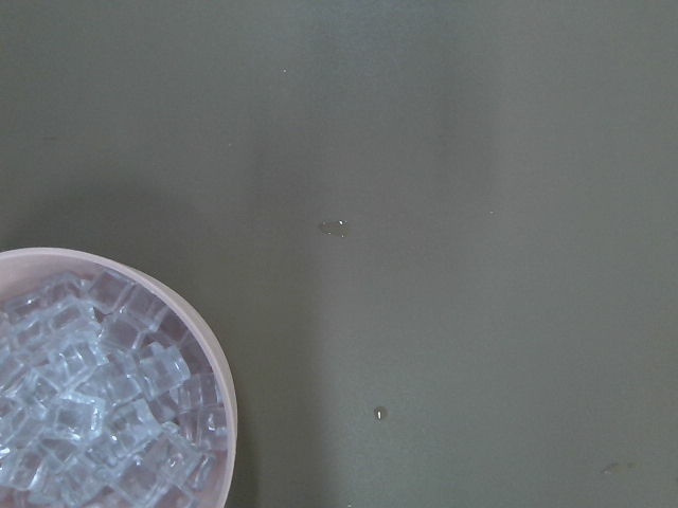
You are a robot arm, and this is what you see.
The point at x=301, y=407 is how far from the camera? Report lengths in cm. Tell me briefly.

Measured from the camera, the point at x=301, y=407 is 35.0 centimeters away.

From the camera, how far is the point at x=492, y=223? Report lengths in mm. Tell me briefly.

The estimated depth of the point at x=492, y=223 from the camera is 343 millimeters.

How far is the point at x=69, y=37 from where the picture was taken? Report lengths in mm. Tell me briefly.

The point at x=69, y=37 appears at a camera distance of 352 millimeters.

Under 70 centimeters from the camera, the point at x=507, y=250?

yep

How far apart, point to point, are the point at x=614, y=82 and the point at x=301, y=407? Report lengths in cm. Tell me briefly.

The straight-line distance between the point at x=614, y=82 and the point at x=301, y=407 is 31.7 centimeters.

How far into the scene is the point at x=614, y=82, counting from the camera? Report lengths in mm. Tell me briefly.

The point at x=614, y=82 sits 339 millimeters from the camera.

